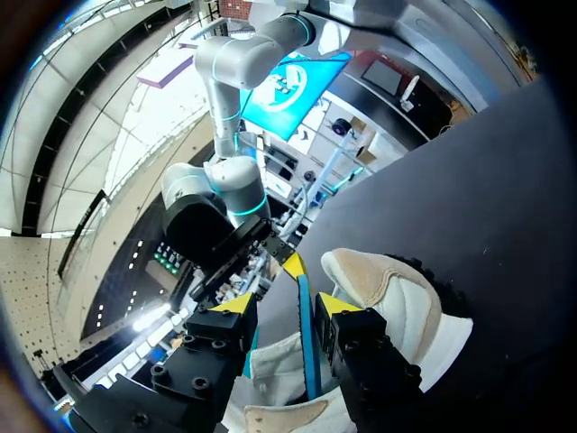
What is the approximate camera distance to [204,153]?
574.8 cm

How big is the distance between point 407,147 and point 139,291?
8.198m

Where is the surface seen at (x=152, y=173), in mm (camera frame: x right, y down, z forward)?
(-4027, -1430, 4581)

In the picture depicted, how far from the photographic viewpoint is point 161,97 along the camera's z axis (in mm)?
3291

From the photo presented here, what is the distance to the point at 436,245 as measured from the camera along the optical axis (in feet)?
0.525

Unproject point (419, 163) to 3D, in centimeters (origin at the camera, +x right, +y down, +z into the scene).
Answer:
(24.9, -10.8, 28.2)

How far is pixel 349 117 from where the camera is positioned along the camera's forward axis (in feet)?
9.211

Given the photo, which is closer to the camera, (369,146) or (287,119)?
(287,119)

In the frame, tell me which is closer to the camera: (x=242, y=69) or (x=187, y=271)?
(x=242, y=69)

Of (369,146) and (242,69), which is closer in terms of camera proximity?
(242,69)

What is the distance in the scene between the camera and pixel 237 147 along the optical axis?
640mm

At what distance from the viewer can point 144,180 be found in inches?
176.69

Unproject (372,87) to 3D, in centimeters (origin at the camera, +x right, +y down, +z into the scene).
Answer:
(76.5, -118.5, 126.2)

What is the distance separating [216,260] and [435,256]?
250 millimetres

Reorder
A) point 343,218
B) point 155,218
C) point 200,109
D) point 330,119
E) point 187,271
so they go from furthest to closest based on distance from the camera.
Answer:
point 187,271 > point 155,218 > point 200,109 > point 330,119 > point 343,218

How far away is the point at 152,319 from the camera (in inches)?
192.49

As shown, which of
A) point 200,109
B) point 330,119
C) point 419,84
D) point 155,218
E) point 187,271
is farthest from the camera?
point 187,271

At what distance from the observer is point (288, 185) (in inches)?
219.82

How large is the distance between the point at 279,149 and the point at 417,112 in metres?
4.428

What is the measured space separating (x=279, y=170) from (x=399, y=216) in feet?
18.247

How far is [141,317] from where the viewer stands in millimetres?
4703

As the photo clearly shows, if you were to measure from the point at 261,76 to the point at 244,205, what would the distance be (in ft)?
0.975

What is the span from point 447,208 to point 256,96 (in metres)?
1.536
